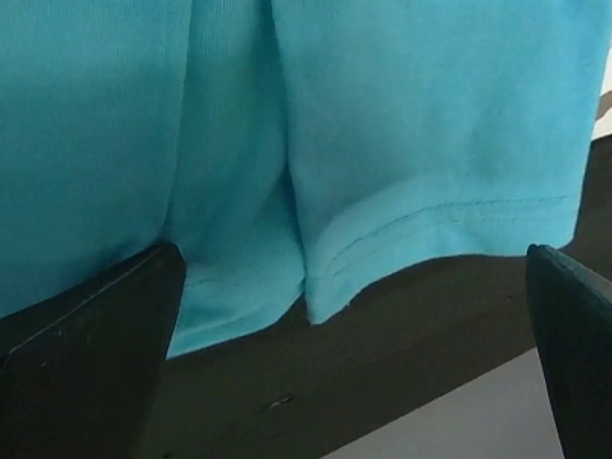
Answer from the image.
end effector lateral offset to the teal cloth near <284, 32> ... Left by 1.3 centimeters
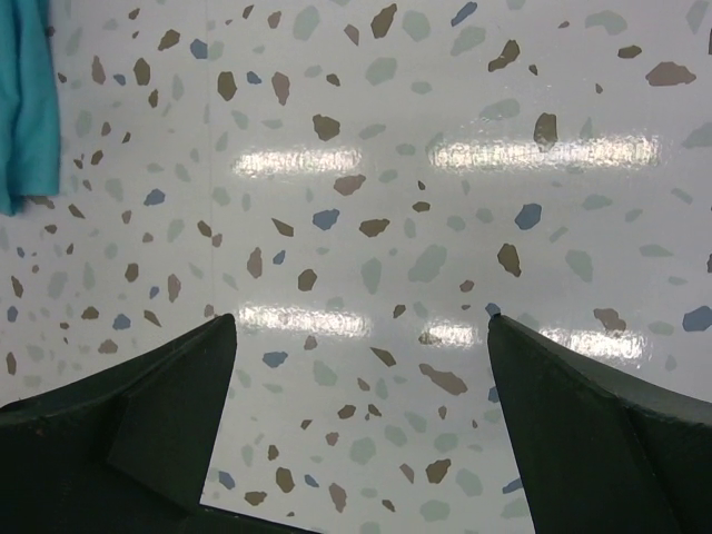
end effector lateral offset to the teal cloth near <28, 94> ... Left by 25.2 centimeters
